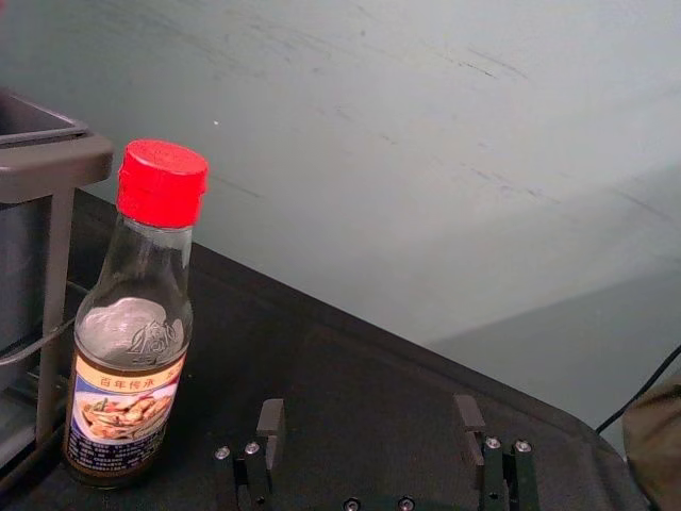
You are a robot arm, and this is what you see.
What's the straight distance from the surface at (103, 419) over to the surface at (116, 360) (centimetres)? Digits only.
3.6
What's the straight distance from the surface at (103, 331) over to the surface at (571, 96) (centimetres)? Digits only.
62.7
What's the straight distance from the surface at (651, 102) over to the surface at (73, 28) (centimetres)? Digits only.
87.7
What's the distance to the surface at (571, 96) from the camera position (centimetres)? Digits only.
56.9
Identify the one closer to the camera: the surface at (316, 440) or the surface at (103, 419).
surface at (103, 419)
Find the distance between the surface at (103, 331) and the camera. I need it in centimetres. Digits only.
17.4
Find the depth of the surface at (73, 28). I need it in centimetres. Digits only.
68.0
